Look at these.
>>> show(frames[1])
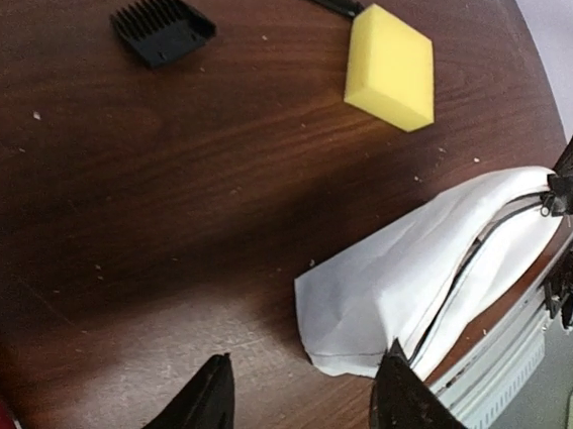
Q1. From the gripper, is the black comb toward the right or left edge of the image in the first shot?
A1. Left

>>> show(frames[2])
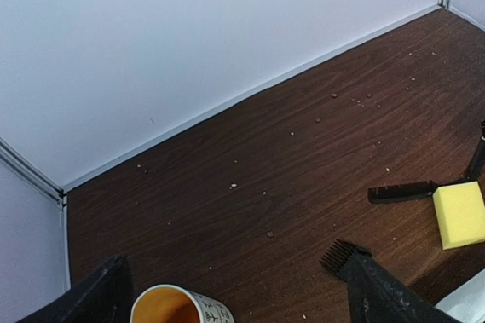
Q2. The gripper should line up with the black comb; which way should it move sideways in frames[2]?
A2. Right

